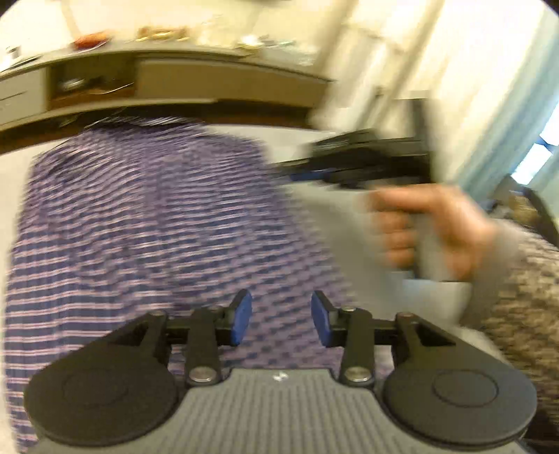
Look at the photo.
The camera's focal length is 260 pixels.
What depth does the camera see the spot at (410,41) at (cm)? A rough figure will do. 109 centimeters.
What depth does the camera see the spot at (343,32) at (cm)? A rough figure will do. 118 centimeters.
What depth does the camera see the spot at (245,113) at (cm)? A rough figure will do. 139 centimeters.
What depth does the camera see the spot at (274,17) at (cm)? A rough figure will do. 111 centimeters.
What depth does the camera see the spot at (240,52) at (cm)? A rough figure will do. 106 centimeters.
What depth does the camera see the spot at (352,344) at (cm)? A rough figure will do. 8 centimeters.
